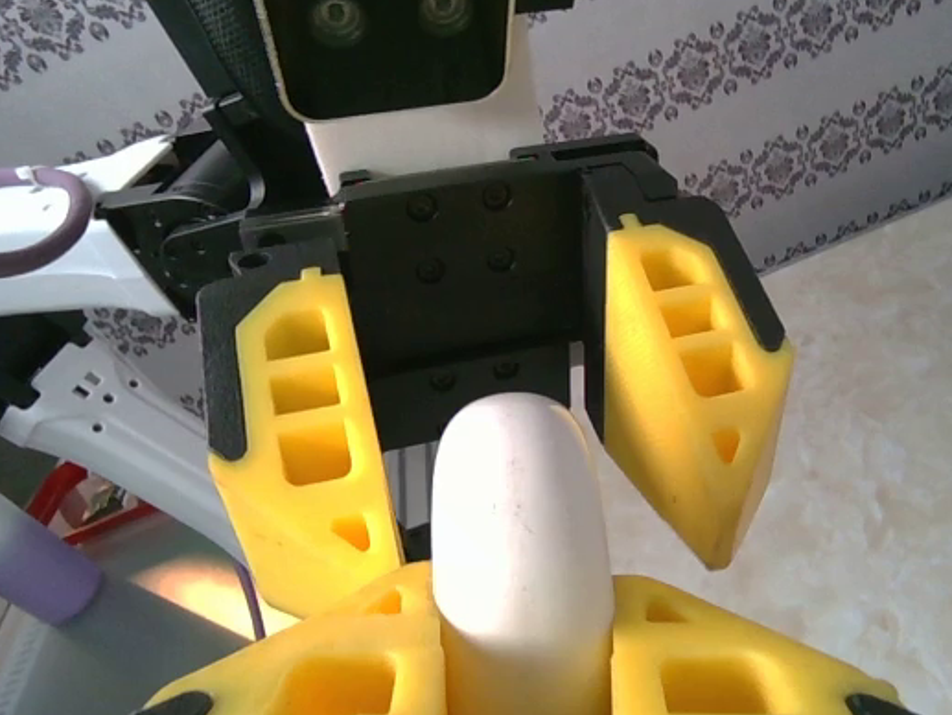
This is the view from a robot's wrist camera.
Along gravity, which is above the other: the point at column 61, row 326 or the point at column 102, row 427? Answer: the point at column 61, row 326
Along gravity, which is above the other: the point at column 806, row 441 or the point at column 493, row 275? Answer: the point at column 493, row 275
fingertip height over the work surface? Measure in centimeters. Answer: about 39.9 cm
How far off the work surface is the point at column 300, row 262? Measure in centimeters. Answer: about 42.4 cm
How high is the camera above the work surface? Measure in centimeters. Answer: about 48.0 cm
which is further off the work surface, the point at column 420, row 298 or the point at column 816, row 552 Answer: the point at column 420, row 298
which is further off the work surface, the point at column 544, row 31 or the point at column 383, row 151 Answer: the point at column 383, row 151
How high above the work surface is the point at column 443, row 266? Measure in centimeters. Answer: about 40.3 cm
